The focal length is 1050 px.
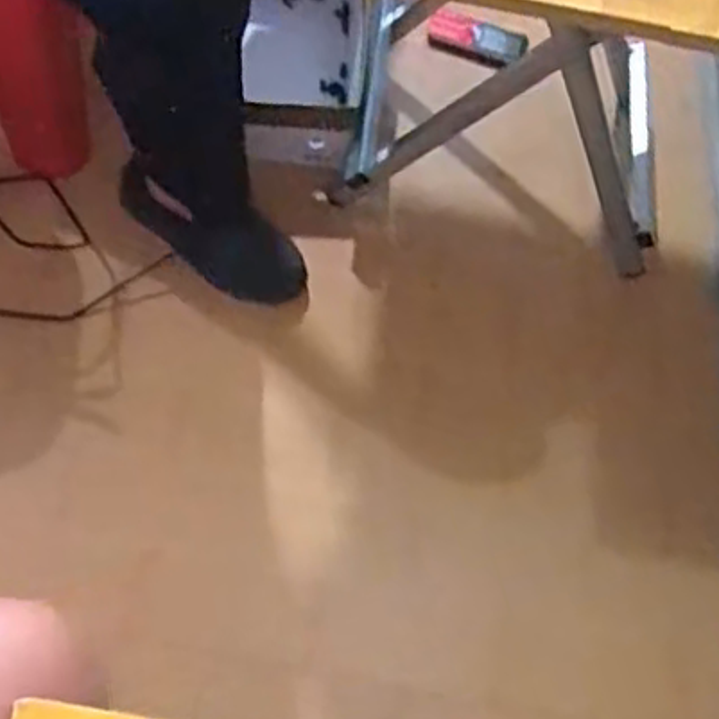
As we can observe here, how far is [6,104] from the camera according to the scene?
3.598 ft

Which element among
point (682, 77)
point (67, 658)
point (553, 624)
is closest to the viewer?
point (67, 658)

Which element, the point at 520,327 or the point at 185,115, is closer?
the point at 185,115

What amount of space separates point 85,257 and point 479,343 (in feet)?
1.462

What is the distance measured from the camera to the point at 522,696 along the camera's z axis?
1006mm

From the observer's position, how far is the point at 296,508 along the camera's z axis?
106.2 cm

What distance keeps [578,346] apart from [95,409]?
539 mm

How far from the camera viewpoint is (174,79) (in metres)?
1.044

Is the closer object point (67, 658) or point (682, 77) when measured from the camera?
point (67, 658)

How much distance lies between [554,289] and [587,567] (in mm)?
319

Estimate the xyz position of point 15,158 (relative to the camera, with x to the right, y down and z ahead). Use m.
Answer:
(-0.385, -0.225, 1.141)

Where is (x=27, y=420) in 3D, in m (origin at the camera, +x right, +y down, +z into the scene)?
(-0.335, 0.061, 1.056)

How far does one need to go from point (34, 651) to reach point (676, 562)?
77.9cm

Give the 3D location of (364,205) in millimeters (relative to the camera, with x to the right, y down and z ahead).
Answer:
(6, -182, 1229)

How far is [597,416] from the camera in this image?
1.183m

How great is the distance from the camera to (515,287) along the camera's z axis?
1218 mm

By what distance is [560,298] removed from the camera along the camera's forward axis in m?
1.223

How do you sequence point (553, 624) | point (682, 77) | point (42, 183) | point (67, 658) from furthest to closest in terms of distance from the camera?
point (682, 77), point (42, 183), point (553, 624), point (67, 658)

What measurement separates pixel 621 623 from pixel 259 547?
1.155ft

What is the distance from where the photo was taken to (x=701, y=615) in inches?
41.90

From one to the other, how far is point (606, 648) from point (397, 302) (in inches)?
16.36

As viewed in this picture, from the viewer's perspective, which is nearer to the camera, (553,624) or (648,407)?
(553,624)

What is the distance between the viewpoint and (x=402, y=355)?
46.45 inches
